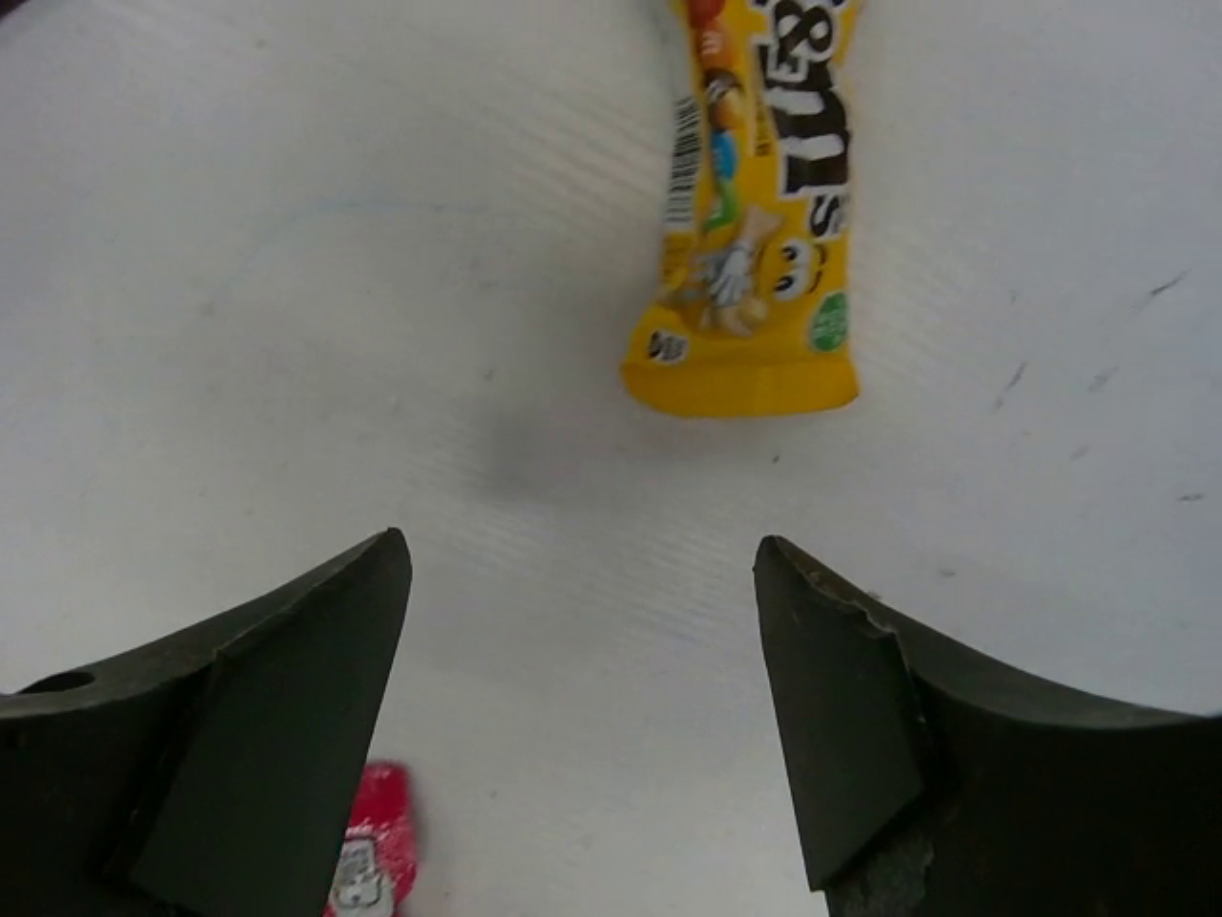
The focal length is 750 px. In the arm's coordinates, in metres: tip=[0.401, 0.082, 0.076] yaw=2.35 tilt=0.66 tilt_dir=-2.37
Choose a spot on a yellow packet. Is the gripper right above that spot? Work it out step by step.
Yellow packet: pixel (755, 268)
Where the gripper would land: (588, 479)
Error right in the picture ≈ 0.037 m
Error up in the picture ≈ 0.056 m
Picture right, in the arm's axes = (cos(yaw), sin(yaw)) = (cos(2.35), sin(2.35)) = (-0.703, 0.711)
Picture up, in the arm's axes = (-sin(yaw), cos(yaw)) = (-0.711, -0.703)
Move = error right × picture right + error up × picture up = 0.037 × (-0.703, 0.711) + 0.056 × (-0.711, -0.703) = (-0.066, -0.013) m
Target = tip + move = (0.401, 0.082) + (-0.066, -0.013) = (0.335, 0.069) m
Length of the move = √((-0.066)² + (-0.013)²) = 0.067 m
Lined up (within 0.02 m)? 0.067 ≥ 0.02, so no
